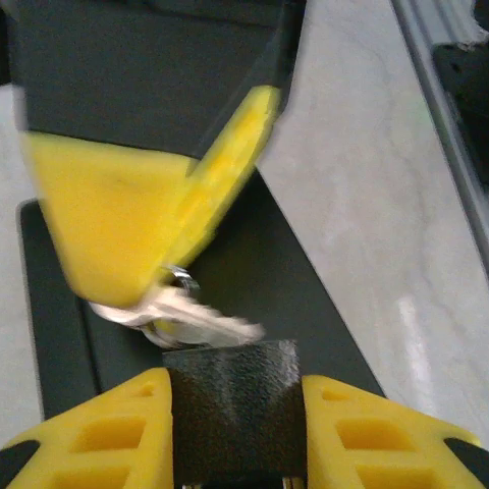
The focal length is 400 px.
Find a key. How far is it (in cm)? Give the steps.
Position in the image: (199, 325)
Edge pixels: (171, 339), (186, 291)
Apparent size = √((186 - 171)² + (339 - 291)²) = 50 px
True size ≈ 1.2 cm
Depth = focal length · true size / apparent size = 400 · 1.2 / 50 = 9.6 cm
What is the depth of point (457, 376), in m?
0.271
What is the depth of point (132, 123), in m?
0.076
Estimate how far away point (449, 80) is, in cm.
41.5
